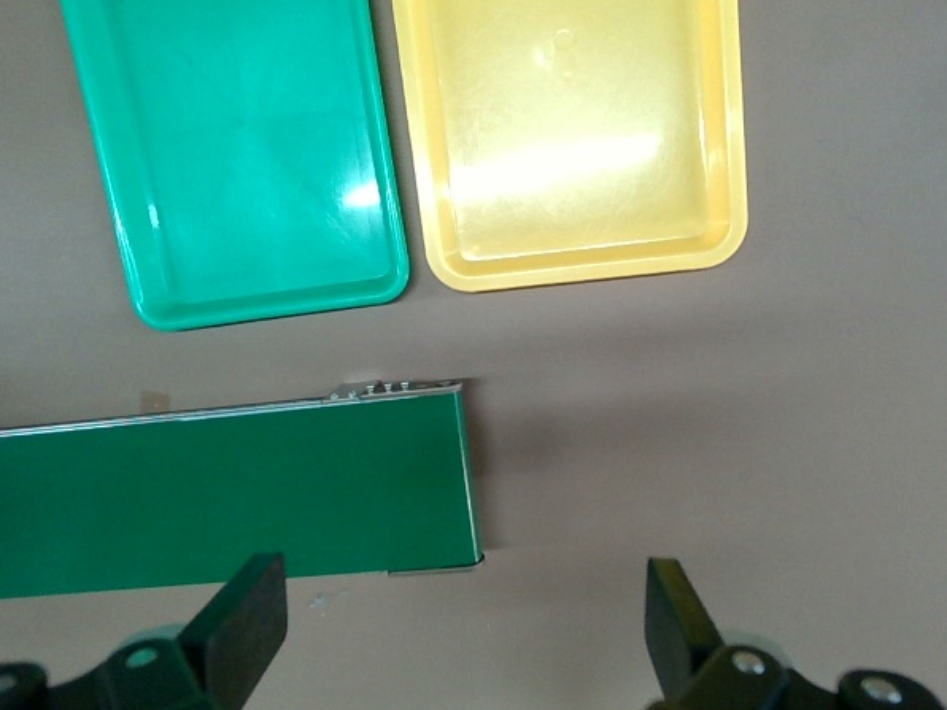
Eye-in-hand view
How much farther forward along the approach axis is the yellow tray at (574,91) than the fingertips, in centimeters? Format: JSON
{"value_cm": 37.5}
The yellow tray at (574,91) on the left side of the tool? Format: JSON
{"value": false}
